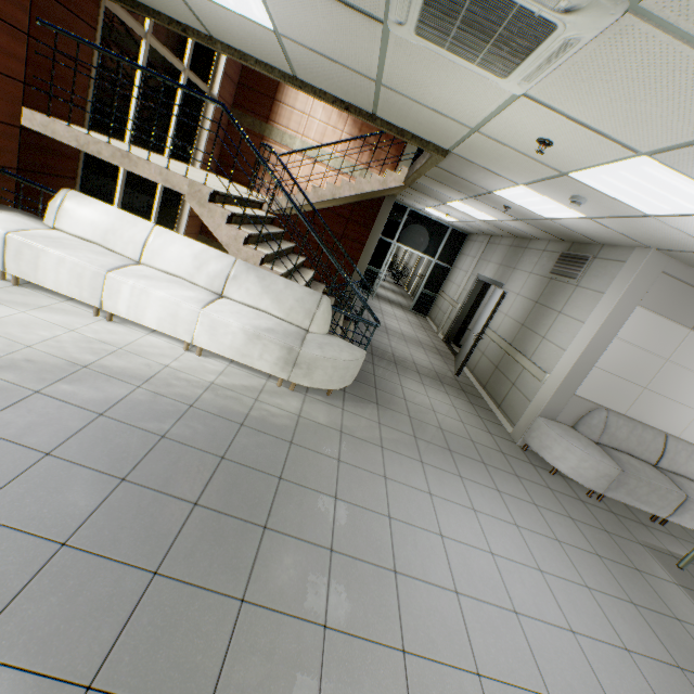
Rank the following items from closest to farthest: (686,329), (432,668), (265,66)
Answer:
(432,668) < (265,66) < (686,329)

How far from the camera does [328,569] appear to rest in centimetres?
232

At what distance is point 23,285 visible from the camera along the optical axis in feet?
13.1

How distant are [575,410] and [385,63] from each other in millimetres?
5266

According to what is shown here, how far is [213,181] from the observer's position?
6.18m

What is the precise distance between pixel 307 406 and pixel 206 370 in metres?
1.21

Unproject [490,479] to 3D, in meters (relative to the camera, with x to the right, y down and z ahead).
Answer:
(1.76, 1.62, 4.24)

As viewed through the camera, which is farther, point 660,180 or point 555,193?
point 555,193

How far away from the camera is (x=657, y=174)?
104 inches

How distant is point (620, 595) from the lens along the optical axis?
10.7ft

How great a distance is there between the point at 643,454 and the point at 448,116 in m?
5.58

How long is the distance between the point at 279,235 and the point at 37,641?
20.7ft

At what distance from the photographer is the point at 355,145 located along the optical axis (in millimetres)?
9555

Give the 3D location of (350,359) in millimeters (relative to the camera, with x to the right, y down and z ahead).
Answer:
(48, 157, 4359)

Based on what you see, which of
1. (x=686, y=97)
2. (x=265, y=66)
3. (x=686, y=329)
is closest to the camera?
(x=686, y=97)

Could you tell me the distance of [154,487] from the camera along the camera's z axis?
93.0 inches

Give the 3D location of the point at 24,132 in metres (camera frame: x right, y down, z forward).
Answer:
(-4.07, -2.70, 4.38)

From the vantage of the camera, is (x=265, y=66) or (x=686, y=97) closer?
(x=686, y=97)

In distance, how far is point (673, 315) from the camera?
4840 millimetres

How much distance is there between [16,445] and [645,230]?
6.15 m

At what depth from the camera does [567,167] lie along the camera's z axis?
322 centimetres

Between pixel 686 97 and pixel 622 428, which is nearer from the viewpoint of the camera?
pixel 686 97

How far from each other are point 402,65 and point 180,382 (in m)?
3.42
